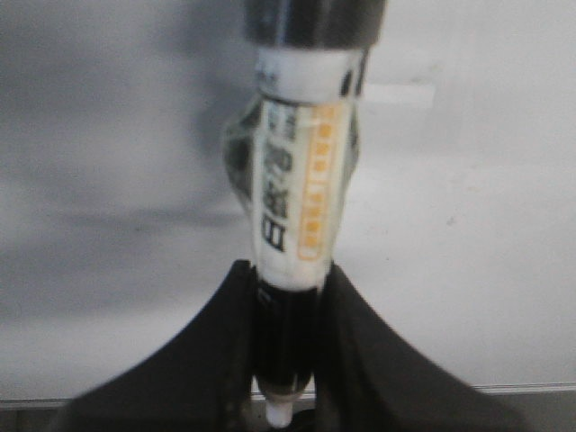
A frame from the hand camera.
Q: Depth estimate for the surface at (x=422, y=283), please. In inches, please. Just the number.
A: 7.6
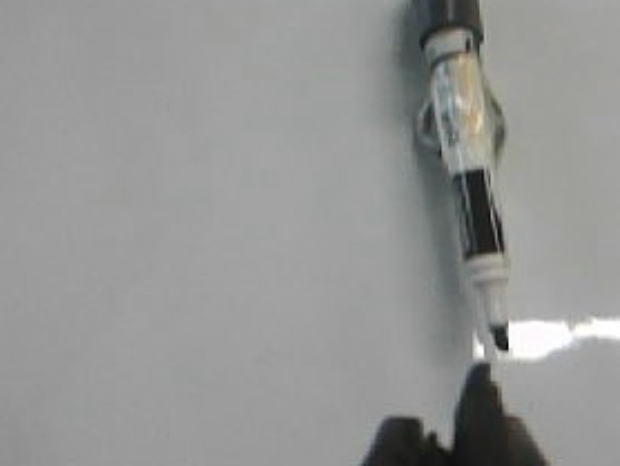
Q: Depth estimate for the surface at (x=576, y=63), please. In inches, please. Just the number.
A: 15.2
